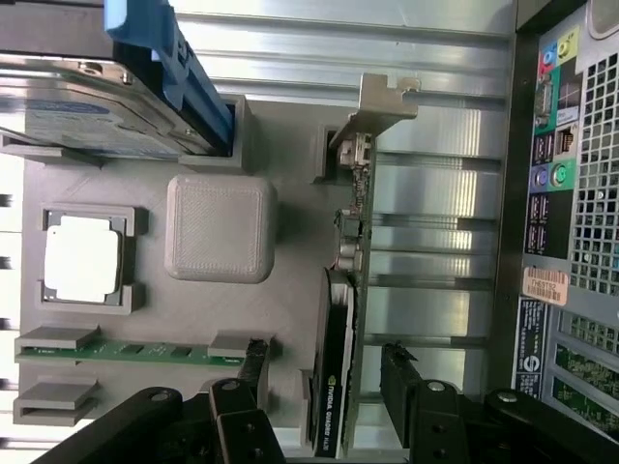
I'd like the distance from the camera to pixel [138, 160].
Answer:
23.5 cm.
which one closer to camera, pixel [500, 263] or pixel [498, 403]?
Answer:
Pixel [498, 403].
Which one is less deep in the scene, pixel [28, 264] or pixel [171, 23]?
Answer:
Pixel [171, 23].
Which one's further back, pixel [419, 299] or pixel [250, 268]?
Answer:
Pixel [419, 299].
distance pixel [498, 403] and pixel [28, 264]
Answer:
26.4 cm.
